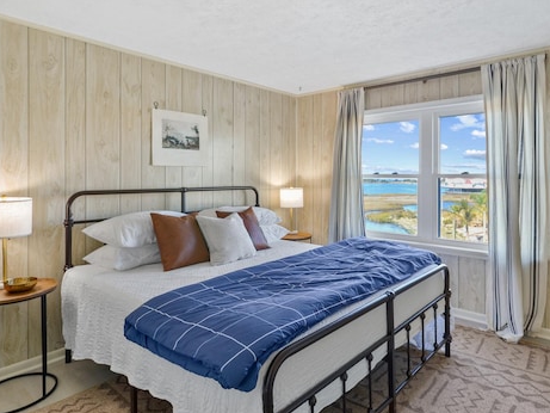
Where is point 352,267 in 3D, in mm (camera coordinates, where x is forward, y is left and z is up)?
(2449, -529, -415)

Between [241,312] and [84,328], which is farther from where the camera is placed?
[84,328]

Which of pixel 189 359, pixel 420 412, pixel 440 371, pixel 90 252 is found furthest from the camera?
pixel 90 252

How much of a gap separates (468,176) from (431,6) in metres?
1.89

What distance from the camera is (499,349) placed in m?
2.96

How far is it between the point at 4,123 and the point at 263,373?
2585mm

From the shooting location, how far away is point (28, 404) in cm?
241

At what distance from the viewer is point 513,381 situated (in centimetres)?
248

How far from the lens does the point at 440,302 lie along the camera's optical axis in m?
2.82

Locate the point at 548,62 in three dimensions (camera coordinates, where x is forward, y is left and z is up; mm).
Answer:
(3034, -2369, 1245)

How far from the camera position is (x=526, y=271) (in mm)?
3150

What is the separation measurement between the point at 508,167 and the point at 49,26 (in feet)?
12.9

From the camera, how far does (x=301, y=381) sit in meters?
1.58

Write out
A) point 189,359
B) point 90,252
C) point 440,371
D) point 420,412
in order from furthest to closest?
point 90,252
point 440,371
point 420,412
point 189,359

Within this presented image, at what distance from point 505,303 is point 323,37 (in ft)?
9.22

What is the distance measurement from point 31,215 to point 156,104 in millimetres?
1476

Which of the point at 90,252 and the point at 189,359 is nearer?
the point at 189,359

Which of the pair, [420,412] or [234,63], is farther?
[234,63]

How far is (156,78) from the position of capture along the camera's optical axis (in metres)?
3.50

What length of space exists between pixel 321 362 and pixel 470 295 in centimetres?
260

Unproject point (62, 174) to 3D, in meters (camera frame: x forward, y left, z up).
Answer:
(2.97, 1.66, 0.25)

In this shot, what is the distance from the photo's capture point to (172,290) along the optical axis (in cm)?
214

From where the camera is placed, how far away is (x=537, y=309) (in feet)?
10.1
